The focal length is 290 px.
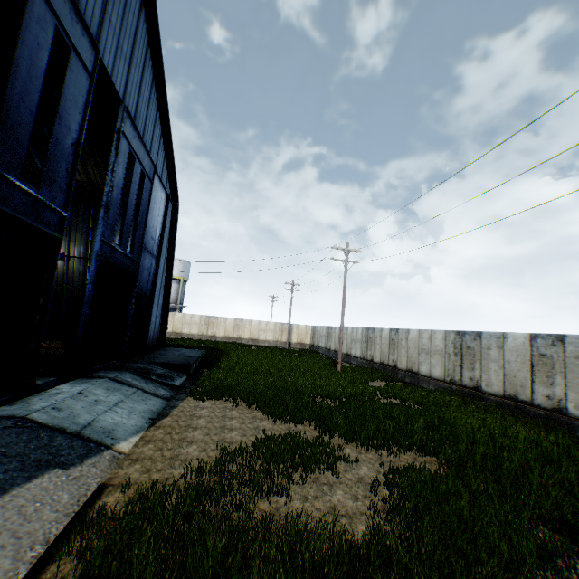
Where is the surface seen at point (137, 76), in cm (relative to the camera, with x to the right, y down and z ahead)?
(-667, -932, 1266)

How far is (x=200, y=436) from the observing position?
7.74m

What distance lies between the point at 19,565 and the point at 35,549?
0.24m

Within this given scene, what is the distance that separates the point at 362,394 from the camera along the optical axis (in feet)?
45.9

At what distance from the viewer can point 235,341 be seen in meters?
40.2

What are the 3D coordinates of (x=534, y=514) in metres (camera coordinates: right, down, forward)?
(4.40, 4.04, 5.21)

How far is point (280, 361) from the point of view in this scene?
23.1 metres

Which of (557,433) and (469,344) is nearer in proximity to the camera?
(557,433)

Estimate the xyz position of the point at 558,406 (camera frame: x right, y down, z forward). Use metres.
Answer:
(9.97, 4.34, 10.72)

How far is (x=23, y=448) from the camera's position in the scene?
207 inches

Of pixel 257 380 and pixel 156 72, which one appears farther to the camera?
pixel 156 72

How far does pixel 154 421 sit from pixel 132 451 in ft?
6.86

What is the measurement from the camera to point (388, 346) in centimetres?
2264

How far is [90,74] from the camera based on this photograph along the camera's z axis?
887cm

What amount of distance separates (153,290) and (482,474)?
716 inches

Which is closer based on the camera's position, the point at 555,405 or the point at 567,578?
the point at 567,578

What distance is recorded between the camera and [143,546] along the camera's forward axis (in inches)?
128

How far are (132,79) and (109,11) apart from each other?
2488 millimetres

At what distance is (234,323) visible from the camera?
43.0 m

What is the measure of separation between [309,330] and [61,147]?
39648mm

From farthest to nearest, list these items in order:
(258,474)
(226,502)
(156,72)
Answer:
1. (156,72)
2. (258,474)
3. (226,502)

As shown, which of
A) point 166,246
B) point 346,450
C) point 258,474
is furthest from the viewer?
point 166,246

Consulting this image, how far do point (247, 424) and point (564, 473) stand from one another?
8.12m
